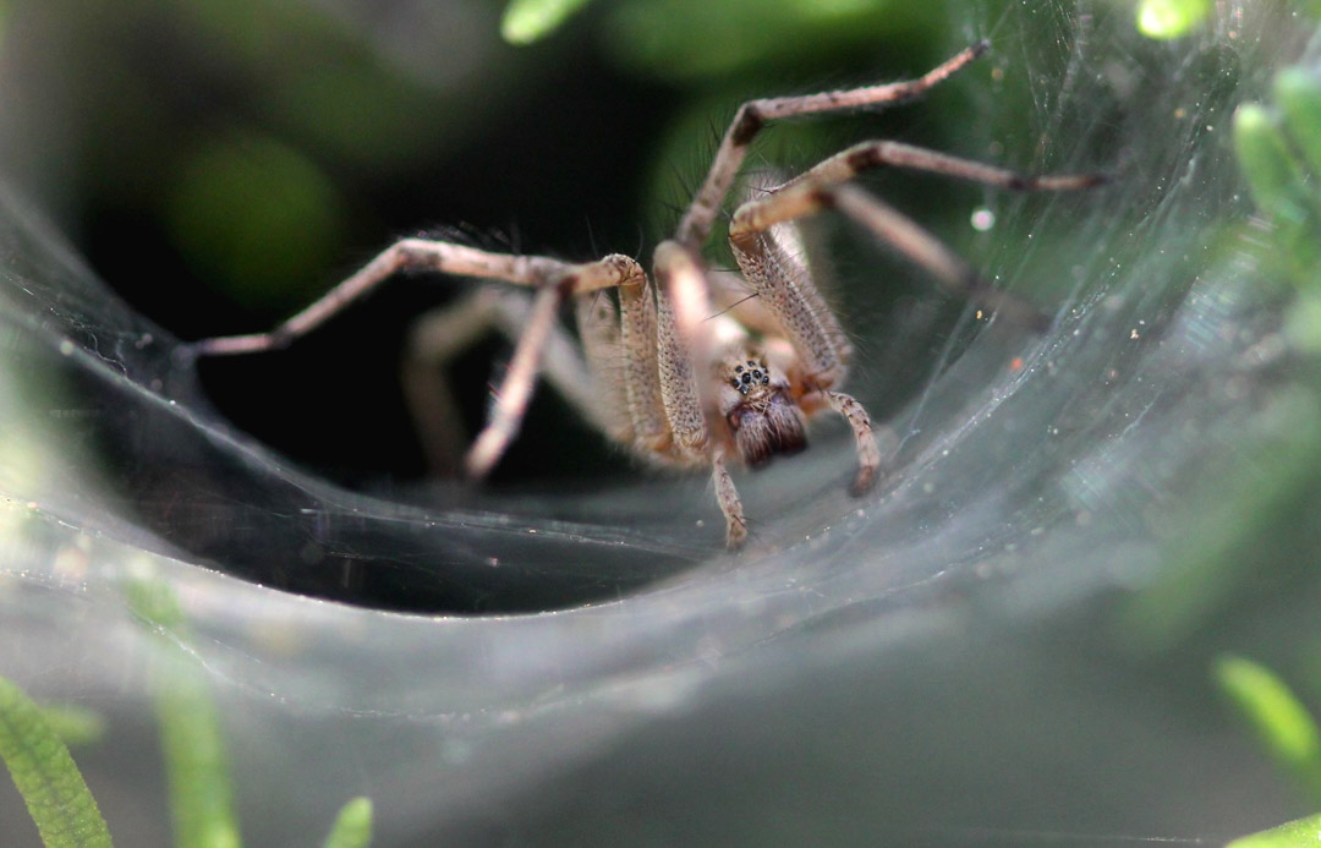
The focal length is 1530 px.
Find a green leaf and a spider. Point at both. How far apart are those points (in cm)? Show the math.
Green leaf: at (1267, 160), depth ≈ 5.5 cm
Spider: at (690, 312), depth ≈ 6.7 cm
Gap in the image plane ≈ 2.1 cm
Depth gap = 6.7 − 5.5 = 1.2 cm
Distance = √(gap in the image plane² + depth gap²) = √(2.1² + 1.2²) = 2.4 cm
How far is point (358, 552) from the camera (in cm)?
6.4
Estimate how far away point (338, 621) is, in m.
0.062
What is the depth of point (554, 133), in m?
0.077
